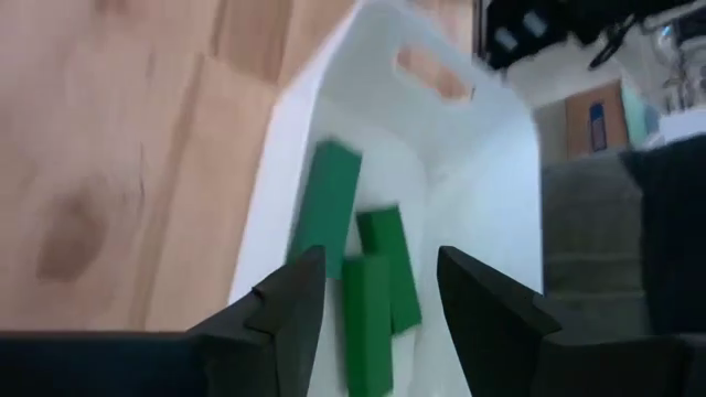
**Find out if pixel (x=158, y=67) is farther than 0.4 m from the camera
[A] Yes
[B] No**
B

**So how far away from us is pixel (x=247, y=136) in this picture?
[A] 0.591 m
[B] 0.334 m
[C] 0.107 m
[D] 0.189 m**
D

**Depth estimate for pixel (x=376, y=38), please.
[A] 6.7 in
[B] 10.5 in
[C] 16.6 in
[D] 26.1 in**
A

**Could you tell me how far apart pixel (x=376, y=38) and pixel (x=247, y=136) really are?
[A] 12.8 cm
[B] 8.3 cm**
B

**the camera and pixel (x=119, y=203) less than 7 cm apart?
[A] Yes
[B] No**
B

